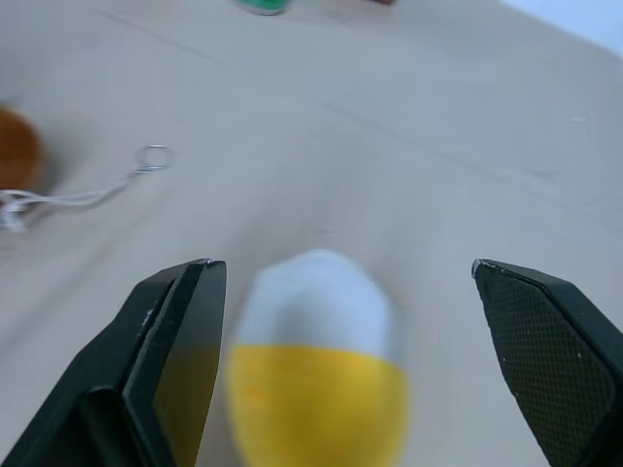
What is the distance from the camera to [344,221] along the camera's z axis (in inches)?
8.43

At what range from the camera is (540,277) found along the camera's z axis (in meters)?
0.08

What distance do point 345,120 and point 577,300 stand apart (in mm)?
222

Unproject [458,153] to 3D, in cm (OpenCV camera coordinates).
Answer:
(11.2, -5.9, 28.2)

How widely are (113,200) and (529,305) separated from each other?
183mm

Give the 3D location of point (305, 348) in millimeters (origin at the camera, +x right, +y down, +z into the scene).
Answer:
(0, 46, 152)

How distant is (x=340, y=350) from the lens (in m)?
0.15

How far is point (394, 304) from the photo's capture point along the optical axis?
17.4 cm

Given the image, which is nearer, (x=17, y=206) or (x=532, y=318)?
(x=532, y=318)

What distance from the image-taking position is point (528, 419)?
0.255 feet

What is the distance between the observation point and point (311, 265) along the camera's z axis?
189 mm

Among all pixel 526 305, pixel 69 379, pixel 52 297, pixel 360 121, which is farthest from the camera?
pixel 360 121

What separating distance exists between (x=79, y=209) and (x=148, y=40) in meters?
0.15

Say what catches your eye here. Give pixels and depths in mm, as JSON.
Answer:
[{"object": "egg toy", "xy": [316, 375], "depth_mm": 143}]

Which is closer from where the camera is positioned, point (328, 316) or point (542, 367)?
point (542, 367)

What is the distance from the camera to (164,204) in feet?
0.64

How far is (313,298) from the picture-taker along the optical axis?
0.17m
